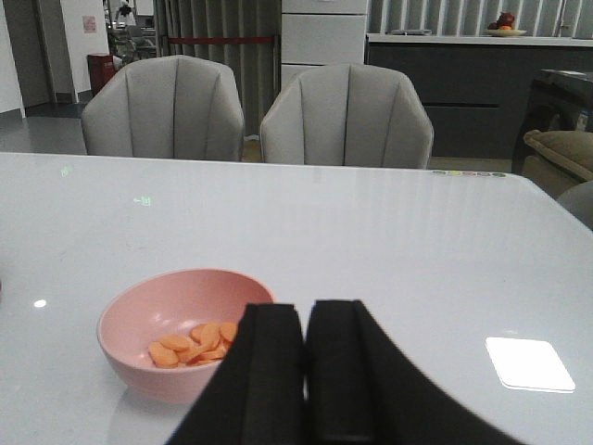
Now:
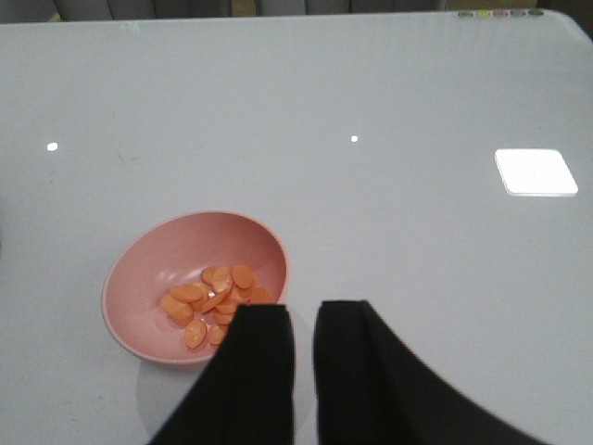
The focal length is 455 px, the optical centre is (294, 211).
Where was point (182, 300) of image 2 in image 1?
[170, 347]
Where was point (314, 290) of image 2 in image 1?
hidden
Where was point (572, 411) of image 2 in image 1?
out of view
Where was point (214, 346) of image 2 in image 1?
[195, 386]
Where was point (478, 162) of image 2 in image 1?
[453, 268]
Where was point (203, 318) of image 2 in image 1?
[187, 366]
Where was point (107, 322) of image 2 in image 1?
[100, 338]
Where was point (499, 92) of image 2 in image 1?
[470, 222]
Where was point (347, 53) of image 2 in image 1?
[339, 189]
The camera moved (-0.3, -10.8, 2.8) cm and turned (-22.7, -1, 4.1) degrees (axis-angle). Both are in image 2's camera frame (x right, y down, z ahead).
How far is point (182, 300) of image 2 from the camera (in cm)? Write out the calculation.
In image 1: (170, 347)
Lens distortion: small
Without the rotation = (170, 347) rotated by (22.7, 1, -4.1) degrees = (187, 170)
Parallax in y = 170 - 300 = -130 px
Pixels from centre = 170 - 211 = -41 px
Depth = (focal length * move down - pixels from centre * move ahead) / parallax = (455 * (-10.8) - (-41) * 2.8) / (-130) = (-4914 - (-114.8)) / (-130) = -4799.2 / (-130) = 36.9 cm
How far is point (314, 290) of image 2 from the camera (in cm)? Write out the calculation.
In image 1: hidden, so can't triangulate
Estimated depth: about 38.8 cm
